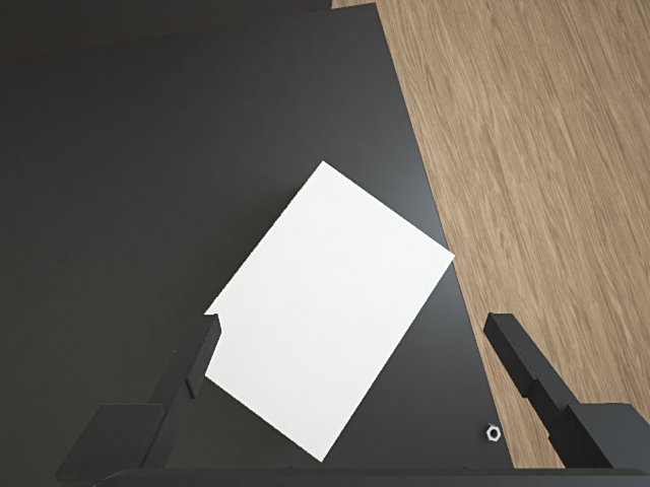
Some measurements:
The box near column 321, row 308 appears at a camera distance of 25.8 centimetres.
The estimated depth of the nut near column 495, row 434 from the camera is 31.3 centimetres.
Of the spot at pixel column 377, row 187 and the spot at pixel column 600, row 397, the more remote from the camera is the spot at pixel column 600, row 397.
Between the spot at pixel column 620, row 358 and the spot at pixel column 86, row 266, the nearer to the camera turns out to be the spot at pixel column 86, row 266.
The picture puts the spot at pixel column 244, row 412 at a depth of 30.3 centimetres.
The Euclidean distance from the nut near column 495, row 434 to the box near column 321, row 308 measures 22.8 centimetres.
